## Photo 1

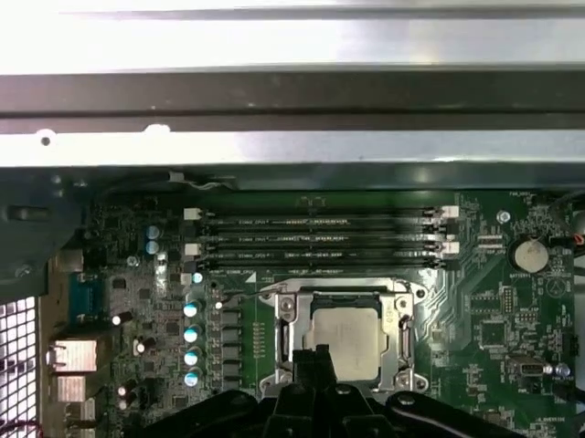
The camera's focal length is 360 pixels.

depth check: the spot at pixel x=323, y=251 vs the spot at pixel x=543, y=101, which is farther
The spot at pixel x=323, y=251.
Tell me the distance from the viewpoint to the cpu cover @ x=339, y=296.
About 8.5 in.
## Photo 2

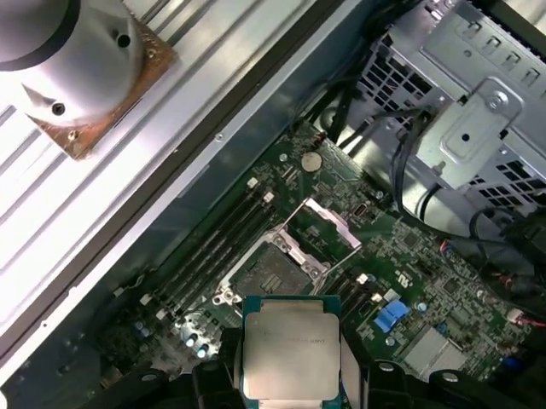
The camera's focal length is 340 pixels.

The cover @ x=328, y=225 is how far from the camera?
About 13.0 in.
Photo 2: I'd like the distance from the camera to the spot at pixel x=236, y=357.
About 5.1 in.
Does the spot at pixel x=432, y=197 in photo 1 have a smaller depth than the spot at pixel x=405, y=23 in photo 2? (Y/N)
Y.
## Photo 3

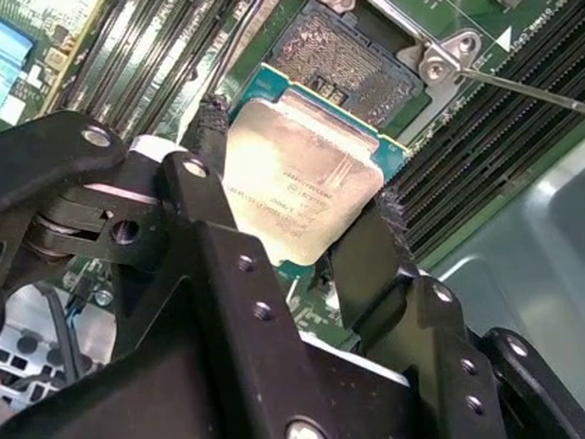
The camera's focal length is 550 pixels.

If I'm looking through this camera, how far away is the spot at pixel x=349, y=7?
About 7.1 in.
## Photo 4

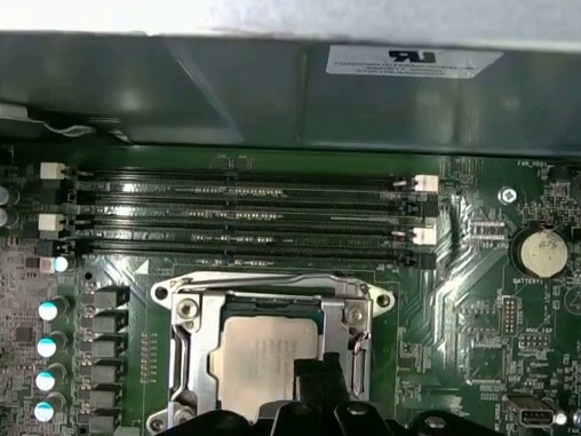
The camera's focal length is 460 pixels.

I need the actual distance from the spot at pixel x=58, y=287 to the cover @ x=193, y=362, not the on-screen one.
About 2.6 in.
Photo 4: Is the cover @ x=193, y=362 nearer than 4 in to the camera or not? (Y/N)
N.
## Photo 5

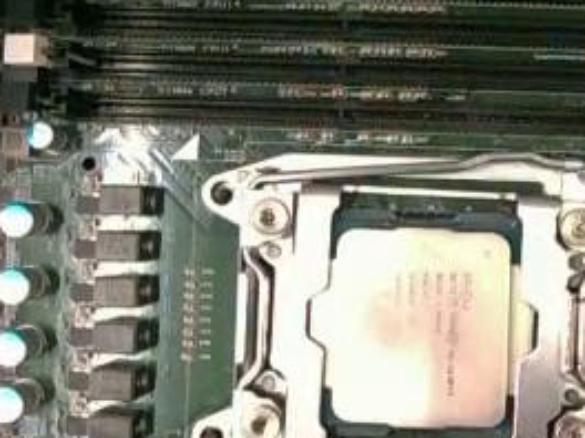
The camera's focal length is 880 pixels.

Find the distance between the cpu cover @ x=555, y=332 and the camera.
About 7.4 in.
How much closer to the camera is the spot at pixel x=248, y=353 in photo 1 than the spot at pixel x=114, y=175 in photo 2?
5.2 in.
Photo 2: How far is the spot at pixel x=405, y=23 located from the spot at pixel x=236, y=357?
About 10.5 in.
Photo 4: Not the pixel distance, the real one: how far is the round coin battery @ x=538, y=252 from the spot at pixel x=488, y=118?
About 3.4 in.
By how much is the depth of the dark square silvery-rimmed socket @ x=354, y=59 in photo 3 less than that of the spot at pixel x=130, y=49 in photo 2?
5.6 in.
